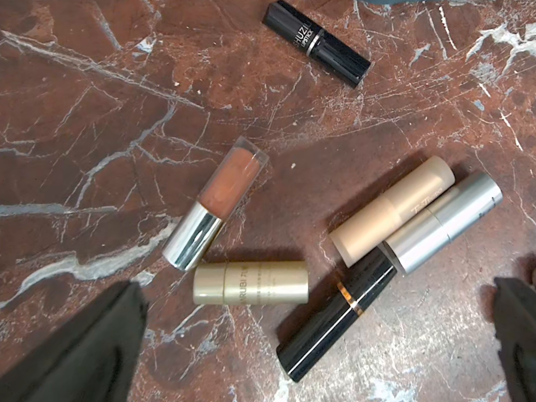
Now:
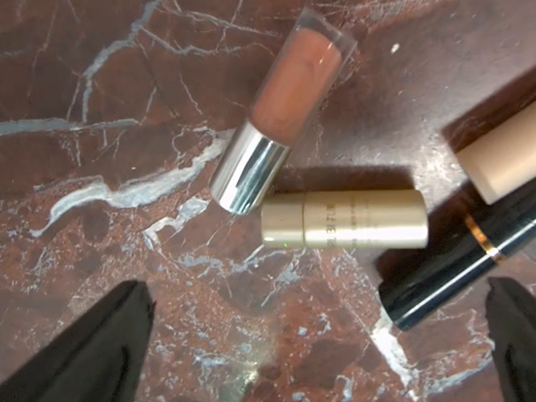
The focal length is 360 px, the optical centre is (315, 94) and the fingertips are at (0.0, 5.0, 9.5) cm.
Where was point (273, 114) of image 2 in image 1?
[214, 197]
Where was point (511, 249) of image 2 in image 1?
[366, 302]
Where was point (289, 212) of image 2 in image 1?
[215, 274]
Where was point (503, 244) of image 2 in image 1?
[360, 298]
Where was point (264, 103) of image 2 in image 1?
[209, 190]
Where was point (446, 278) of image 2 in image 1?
[325, 330]
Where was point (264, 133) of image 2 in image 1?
[207, 209]
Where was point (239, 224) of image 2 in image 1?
[175, 295]
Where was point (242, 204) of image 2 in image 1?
[185, 261]
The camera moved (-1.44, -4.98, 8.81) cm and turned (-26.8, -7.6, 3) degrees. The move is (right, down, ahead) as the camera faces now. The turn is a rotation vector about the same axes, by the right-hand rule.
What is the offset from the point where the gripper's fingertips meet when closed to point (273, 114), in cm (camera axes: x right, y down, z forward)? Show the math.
Same point in image 1: (214, 197)
Lens distortion: small, but non-square pixels can throw off triangulation
Estimated depth ≈ 12.6 cm
Right of the camera = (x - centre x) * depth / focal length = (273 - 315) * 12.6 / 360 = -1.5 cm
Down from the camera = (y - centre y) * depth / focal length = (114 - 94) * 12.6 / 360 = 0.7 cm
Offset = (right, down, depth) - fingertips = (-1.5, 0.7, 12.6) - (0.0, 5.0, 9.5) = (-1.5, -4.3, 3.1) cm
Between the fingers? no
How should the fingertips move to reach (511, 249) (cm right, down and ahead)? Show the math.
Same point in image 1: (366, 302)
Lens distortion: small
Corrected for the turn = (366, 302) rotated by (26.8, 7.6, -3) degrees = (412, 113)
Disparity in y = 113 - 249 = -136 px
Pixels from centre = 113 - 94 = 19 px
Depth = (focal length * move down - pixels from centre * move ahead) / disparity = (360 * (-4.98) - 19 * 8.81) / (-136) = (-1792.8 - 167.39) / (-136) = -1960.19 / (-136) = 14.4 cm
Right of the camera ≈ 7.9 cm
Down from the camera ≈ 5.8 cm
Offset = (right, down, depth) - fingertips = (7.9, 5.8, 14.4) - (0.0, 5.0, 9.5) = (7.9, 0.8, 4.9) cm
Between the fingers? no
